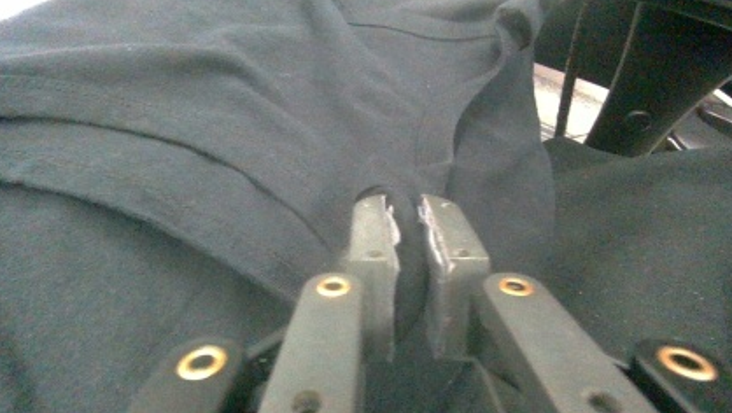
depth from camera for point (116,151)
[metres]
About 0.131 m.

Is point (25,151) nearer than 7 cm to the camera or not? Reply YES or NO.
NO

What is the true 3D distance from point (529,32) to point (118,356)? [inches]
About 9.4 in.

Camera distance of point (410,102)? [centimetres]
Point (410,102) sits about 19.8 cm away.

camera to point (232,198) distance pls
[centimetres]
Around 13.3 cm.

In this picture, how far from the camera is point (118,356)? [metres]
Its depth is about 0.093 m.

